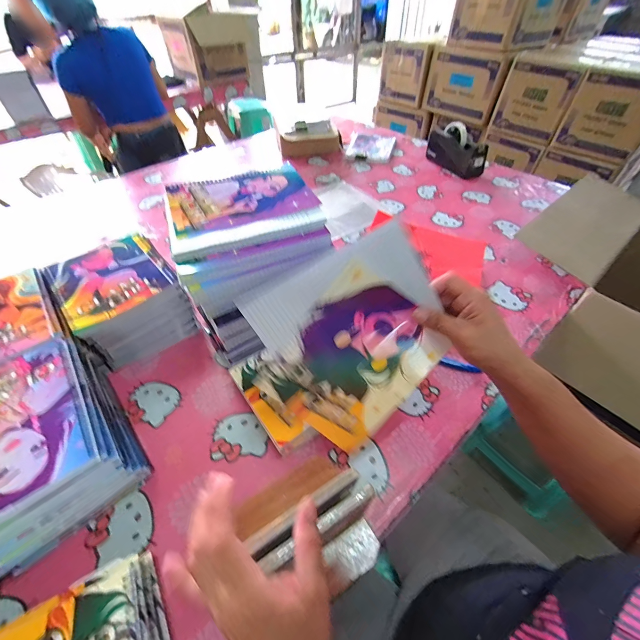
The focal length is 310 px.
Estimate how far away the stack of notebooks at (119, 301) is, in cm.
55.3
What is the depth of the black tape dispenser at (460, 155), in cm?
99.0
